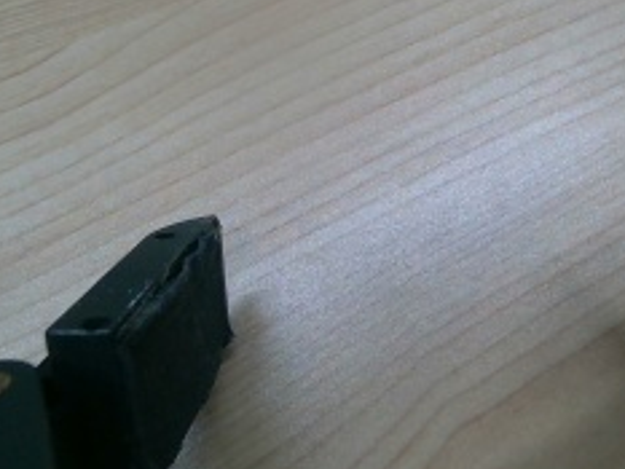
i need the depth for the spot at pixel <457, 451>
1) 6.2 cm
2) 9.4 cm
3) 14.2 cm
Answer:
2
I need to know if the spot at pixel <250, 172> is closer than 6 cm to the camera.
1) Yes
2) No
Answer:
2
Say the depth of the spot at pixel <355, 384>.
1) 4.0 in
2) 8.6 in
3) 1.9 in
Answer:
1
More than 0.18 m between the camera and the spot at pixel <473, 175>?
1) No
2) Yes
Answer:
1
